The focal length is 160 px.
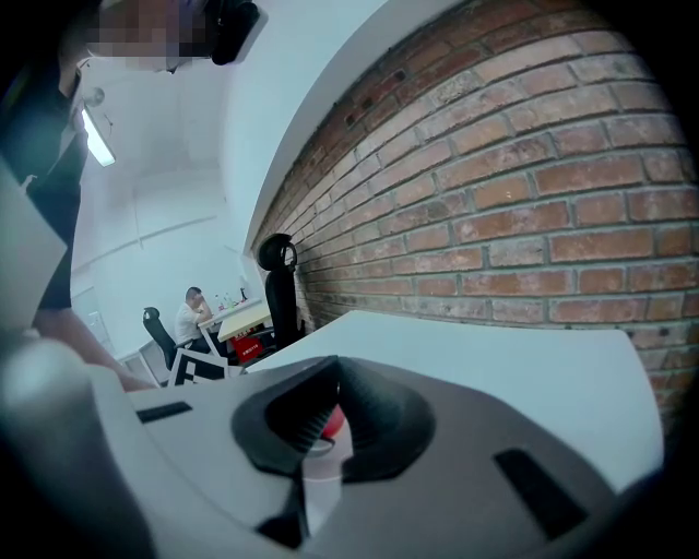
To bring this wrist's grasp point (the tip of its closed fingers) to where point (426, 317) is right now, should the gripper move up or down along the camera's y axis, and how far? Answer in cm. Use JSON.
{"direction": "down", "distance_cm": 5.1}

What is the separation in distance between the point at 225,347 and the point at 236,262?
1125 millimetres

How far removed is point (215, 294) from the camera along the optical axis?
185.2 centimetres

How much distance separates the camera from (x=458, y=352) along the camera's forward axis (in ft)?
0.899

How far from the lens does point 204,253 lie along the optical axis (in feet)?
5.923

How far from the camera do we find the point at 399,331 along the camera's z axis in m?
0.423

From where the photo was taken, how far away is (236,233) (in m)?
1.833

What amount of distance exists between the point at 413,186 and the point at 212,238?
8.271 feet

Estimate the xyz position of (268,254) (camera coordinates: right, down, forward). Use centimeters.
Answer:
(-33.3, -10.7, 67.0)

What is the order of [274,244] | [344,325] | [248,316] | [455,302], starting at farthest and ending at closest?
[248,316] > [274,244] > [344,325] > [455,302]

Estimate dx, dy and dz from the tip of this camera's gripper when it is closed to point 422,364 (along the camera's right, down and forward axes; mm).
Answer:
(157, 112, 180)

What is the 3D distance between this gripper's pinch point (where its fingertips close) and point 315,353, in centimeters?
38.4

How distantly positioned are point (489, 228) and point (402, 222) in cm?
20.1

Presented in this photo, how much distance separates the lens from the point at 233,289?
1.985 m

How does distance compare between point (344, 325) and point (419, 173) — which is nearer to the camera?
point (419, 173)

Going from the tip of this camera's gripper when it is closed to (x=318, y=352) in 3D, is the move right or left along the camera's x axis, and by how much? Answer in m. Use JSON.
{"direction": "left", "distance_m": 0.071}

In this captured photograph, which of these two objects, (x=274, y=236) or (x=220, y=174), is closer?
(x=274, y=236)

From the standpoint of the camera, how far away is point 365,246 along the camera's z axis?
0.519 m

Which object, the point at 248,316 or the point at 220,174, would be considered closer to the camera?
the point at 248,316

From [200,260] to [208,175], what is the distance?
1327 mm

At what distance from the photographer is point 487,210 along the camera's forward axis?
0.241 m

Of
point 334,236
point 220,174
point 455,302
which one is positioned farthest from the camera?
point 220,174

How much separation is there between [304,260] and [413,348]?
714 millimetres

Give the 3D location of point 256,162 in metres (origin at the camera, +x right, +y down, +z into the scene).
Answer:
(-0.440, -0.580, 0.655)

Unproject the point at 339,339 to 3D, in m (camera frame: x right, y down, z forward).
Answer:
(-0.020, 0.181, 0.487)

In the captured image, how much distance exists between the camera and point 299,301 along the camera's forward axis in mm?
1151

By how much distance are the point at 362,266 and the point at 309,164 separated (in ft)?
1.539
